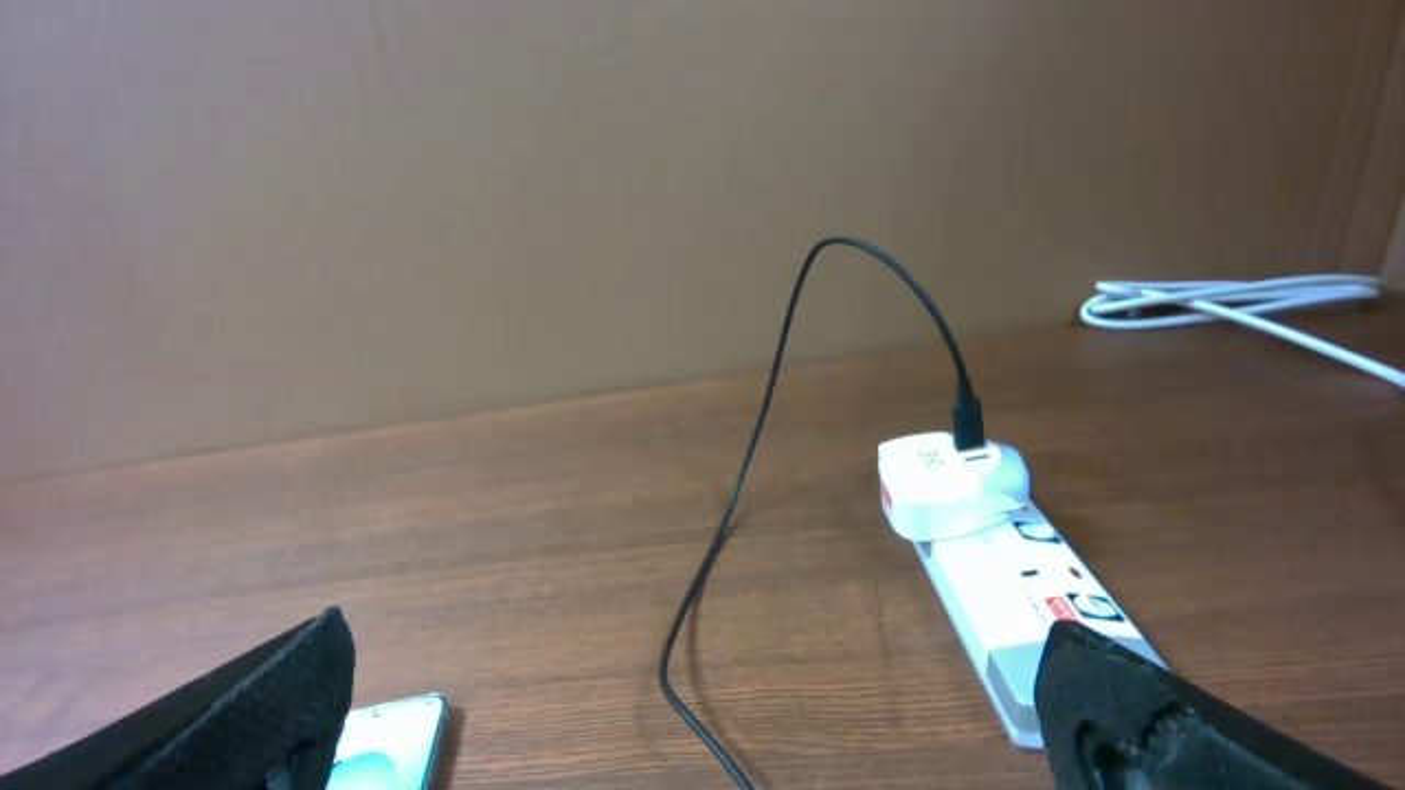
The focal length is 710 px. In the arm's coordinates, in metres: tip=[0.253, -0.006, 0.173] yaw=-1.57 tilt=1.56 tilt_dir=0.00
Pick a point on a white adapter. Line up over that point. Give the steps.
White adapter: at (949, 483)
Going straight down, the gripper lands: below the image
Gap right in the image ~ 0.101 m
Gap up in the image ~ 0.220 m
Image right, in the arm's axes = (cos(yaw), sin(yaw)) = (cos(-1.57), sin(-1.57)) = (0.001, -1.000)
Image up, in the arm's axes = (-sin(yaw), cos(yaw)) = (1.000, 0.001)
Move = gap right * image right + gap up * image up = 0.101 * (0.001, -1.000) + 0.220 * (1.000, 0.001) = (0.220, -0.101) m
Target = tip + move = (0.253, -0.006) + (0.220, -0.101) = (0.473, -0.107) m
Distance to move = sqrt(0.220**2 + (-0.101)**2) = 0.242 m
Lined up already (within 0.02 m)? 0.242 >= 0.02, so no
